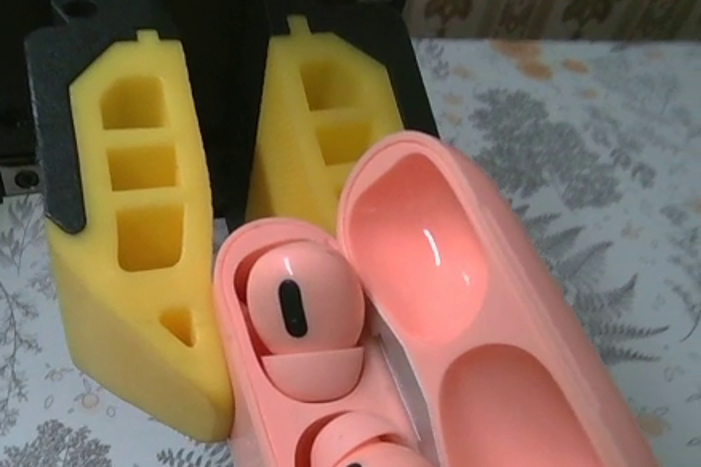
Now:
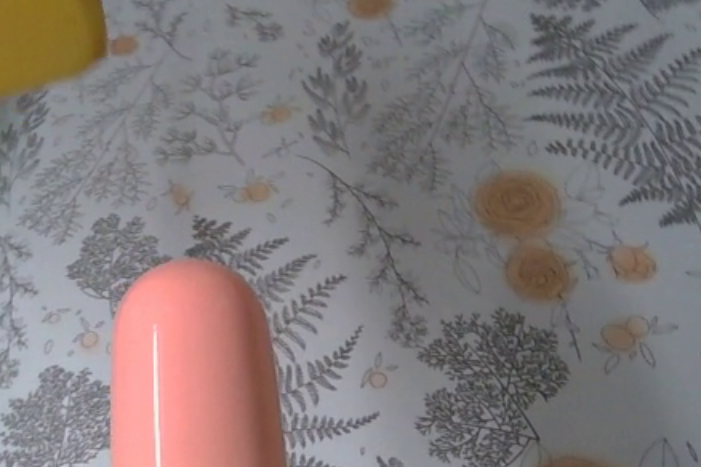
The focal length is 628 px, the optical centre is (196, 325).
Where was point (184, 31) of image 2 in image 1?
hidden
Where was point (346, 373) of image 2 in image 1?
hidden
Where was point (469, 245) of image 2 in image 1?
hidden
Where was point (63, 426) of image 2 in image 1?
out of view
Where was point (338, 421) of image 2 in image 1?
out of view
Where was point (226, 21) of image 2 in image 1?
hidden
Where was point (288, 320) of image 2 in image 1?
hidden
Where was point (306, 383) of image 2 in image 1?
hidden
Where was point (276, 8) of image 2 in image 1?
hidden
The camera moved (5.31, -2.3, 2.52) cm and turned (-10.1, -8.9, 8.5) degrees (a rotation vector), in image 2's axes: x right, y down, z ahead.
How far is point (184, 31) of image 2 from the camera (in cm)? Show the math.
In image 1: hidden, so can't triangulate
Depth by eye ≈ 42.2 cm
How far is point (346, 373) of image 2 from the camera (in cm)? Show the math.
In image 1: hidden, so can't triangulate
Depth by eye ≈ 28.4 cm
